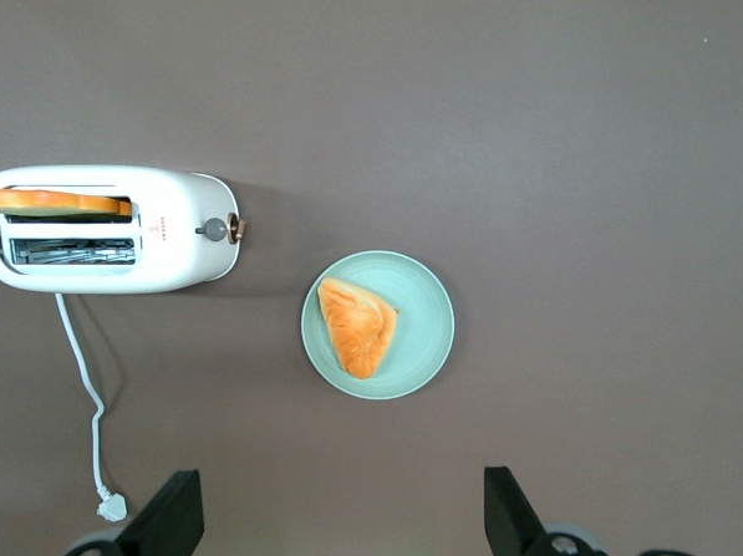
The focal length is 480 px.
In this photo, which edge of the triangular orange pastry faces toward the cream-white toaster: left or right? left
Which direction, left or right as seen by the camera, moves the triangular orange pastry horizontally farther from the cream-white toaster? right
